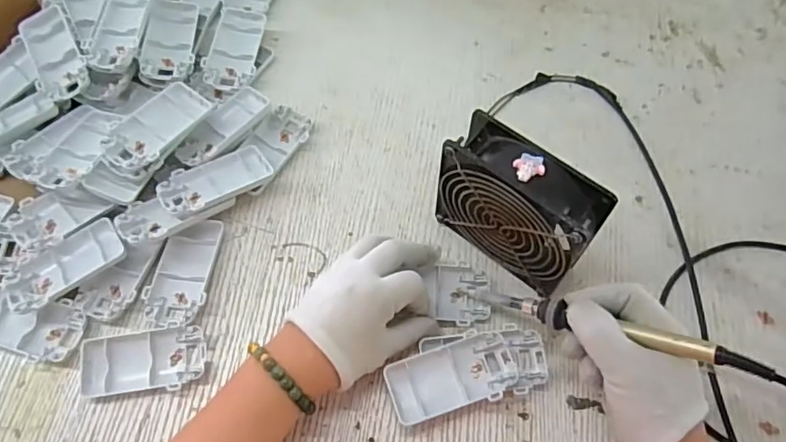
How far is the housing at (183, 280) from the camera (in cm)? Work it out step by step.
Opposite edges: (208, 220), (158, 327)
Physical size ≈ 10.1 cm
Size in the image = √((208 − 158)² + (327 − 220)²) = 118 px
Focal length ≈ 570 px
Distance = focal length × physical size / size in the image = 570 × 10.1 / 118 = 48.8 cm
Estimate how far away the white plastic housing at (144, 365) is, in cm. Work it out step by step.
Opposite edges: (81, 368), (207, 355)
Physical size ≈ 10.0 cm
Size in the image = √((207 − 81)² + (368 − 355)²) = 127 px
Distance = focal length × physical size / size in the image = 570 × 10.0 / 127 = 44.9 cm
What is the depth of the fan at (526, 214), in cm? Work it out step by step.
Opposite edges: (442, 144), (587, 247)
Physical size ≈ 13.8 cm
Size in the image = √((587 − 442)² + (247 − 144)²) = 178 px
Distance = focal length × physical size / size in the image = 570 × 13.8 / 178 = 44.2 cm
